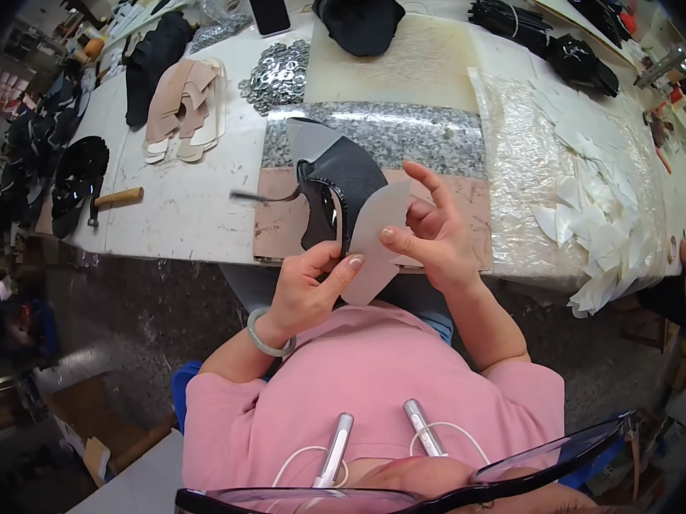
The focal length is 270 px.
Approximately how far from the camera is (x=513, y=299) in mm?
1079

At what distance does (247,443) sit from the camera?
17.3 centimetres

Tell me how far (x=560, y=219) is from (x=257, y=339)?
0.55 meters

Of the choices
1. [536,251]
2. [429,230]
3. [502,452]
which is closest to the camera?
[502,452]

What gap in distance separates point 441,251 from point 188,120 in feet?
1.78

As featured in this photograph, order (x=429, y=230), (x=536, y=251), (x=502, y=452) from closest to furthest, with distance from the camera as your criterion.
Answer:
(x=502, y=452), (x=429, y=230), (x=536, y=251)

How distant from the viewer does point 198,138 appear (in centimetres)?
43.8

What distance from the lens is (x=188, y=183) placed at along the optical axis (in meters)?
0.45

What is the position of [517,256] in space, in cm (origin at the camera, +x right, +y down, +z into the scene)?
(30.7, -0.1, 39.4)

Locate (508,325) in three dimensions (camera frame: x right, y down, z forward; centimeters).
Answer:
(22.2, 9.2, 29.7)

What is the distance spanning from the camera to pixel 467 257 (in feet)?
0.79

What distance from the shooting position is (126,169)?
0.47 meters

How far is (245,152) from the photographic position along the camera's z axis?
44.1 cm

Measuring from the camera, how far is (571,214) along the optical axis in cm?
37.6

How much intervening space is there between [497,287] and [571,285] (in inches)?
29.71

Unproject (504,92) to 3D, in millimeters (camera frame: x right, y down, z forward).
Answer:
(333, -339, 389)

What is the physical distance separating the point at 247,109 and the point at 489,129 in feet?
1.50

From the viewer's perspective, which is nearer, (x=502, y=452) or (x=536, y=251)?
(x=502, y=452)

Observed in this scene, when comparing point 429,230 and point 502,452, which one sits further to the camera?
point 429,230

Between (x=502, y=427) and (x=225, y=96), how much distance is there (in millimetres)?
687

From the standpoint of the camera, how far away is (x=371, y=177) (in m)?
0.25

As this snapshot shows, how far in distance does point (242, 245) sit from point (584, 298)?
28.26 inches
